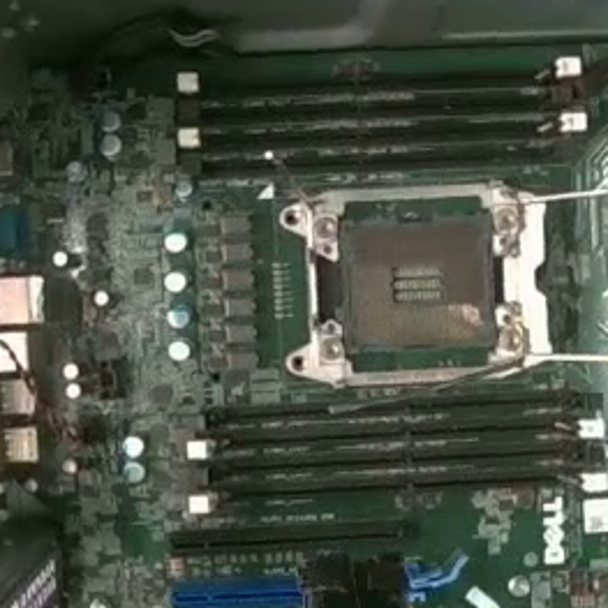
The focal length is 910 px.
Distance of the processor chip near <417, 278> from the lens (mm)? Number only. -> 355
Can I get the width of the processor chip near <417, 278> (mm)? Number only. -> 58
